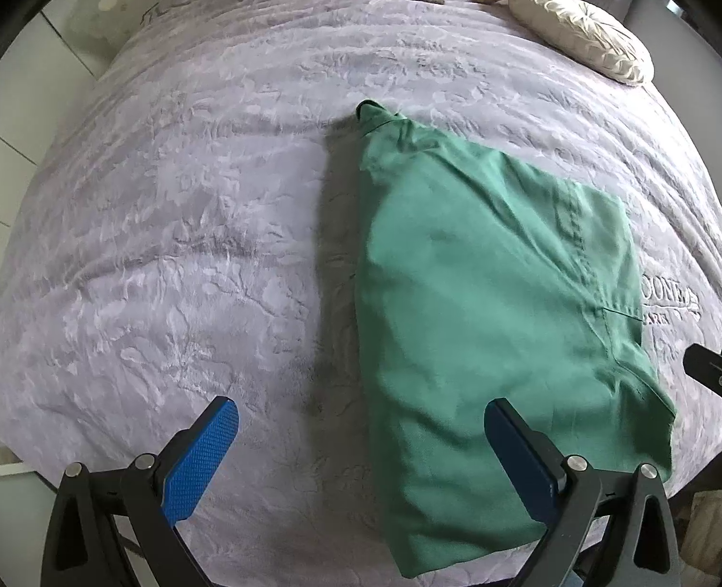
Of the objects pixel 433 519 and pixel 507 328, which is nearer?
pixel 433 519

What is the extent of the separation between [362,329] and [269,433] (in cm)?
10.2

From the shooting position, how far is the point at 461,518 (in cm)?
11.8

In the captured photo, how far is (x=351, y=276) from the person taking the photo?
22.0cm

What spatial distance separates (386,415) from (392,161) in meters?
0.17

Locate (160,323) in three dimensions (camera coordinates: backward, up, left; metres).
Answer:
(-0.211, -0.023, 0.172)

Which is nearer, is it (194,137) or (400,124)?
(400,124)

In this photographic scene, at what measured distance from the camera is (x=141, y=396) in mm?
194

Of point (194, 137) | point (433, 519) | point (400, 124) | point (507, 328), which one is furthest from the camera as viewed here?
point (194, 137)

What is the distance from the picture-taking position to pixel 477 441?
0.438 ft

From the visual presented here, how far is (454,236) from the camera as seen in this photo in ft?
0.58

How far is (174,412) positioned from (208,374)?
4.8 cm

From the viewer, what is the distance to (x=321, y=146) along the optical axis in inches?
10.05

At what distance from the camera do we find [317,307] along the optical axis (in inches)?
8.38

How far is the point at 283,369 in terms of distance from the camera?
7.89 inches

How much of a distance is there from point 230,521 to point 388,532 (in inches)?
5.27

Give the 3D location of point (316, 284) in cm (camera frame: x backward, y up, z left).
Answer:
(-21.8, 0.7, 3.3)

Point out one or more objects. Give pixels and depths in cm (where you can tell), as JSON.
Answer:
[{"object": "cream cushion", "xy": [582, 29]}, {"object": "lilac bedspread", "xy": [164, 250], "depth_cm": 23.3}, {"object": "green garment", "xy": [477, 313], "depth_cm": 16.1}]
